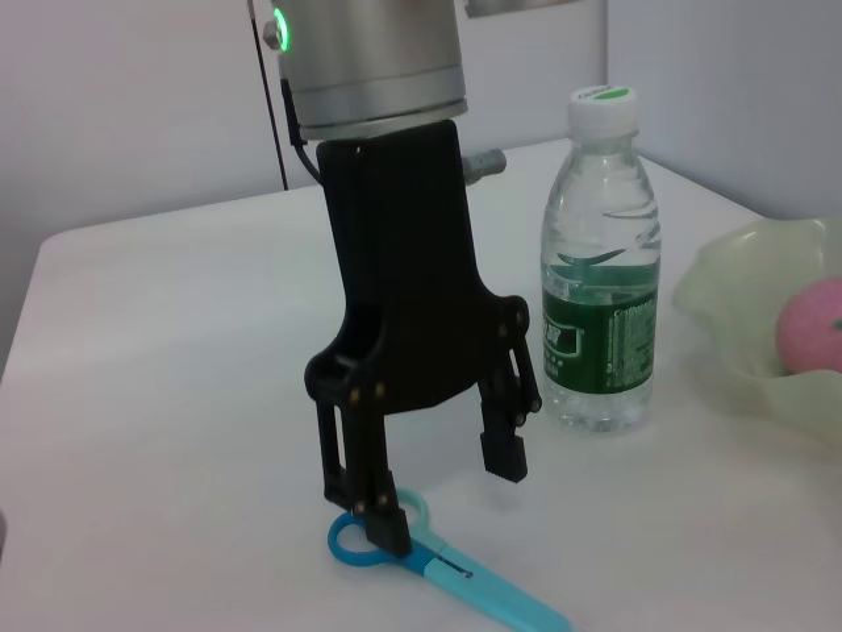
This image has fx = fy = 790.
<question>Which direction should the blue scissors be nudged, right or left, to bring it sideways toward the bottle @ 600,237 in the picture?</question>
<answer>right</answer>
<question>After swapping the blue scissors with the bottle @ 600,237, is the bottle @ 600,237 on the right or left side of the blue scissors, as seen by the camera?</question>
<answer>left</answer>
